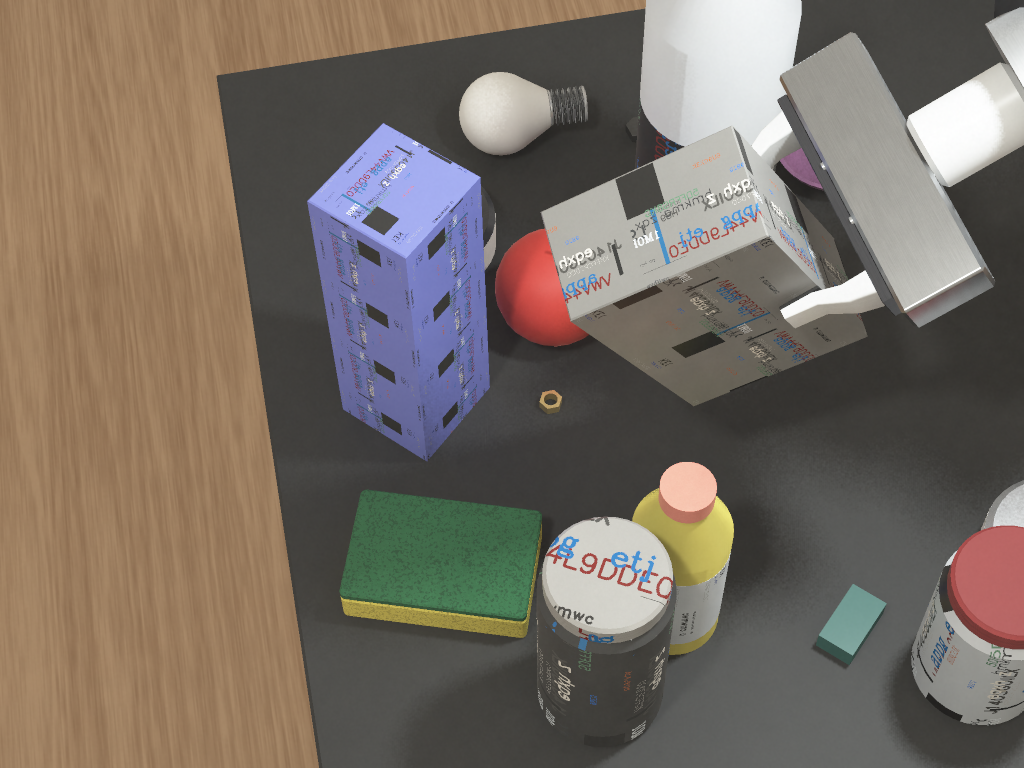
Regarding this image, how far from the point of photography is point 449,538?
1.10 m

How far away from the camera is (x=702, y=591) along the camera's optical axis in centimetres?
102.4

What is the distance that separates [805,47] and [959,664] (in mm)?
519

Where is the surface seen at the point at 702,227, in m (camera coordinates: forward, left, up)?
(0.875, -0.090, 0.074)

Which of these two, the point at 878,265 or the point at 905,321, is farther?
the point at 905,321

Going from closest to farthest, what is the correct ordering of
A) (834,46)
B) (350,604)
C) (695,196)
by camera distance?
(695,196) < (834,46) < (350,604)

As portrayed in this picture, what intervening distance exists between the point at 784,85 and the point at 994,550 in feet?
0.89

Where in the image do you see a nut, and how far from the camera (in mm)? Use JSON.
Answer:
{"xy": [550, 407], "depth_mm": 1174}

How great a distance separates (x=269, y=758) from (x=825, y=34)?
3.033 feet

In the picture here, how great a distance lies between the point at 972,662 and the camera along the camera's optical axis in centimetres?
99.8

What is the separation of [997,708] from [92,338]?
1335 millimetres

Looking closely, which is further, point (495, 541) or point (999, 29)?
point (495, 541)

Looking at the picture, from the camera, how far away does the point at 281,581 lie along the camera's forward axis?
1949 millimetres

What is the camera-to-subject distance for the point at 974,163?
909mm

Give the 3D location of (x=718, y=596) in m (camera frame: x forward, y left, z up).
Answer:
(1.050, -0.117, -0.120)

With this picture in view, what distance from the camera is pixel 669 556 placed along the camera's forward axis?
99.6cm

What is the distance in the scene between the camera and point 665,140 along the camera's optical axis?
1.10 metres

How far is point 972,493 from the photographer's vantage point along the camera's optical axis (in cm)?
114.5
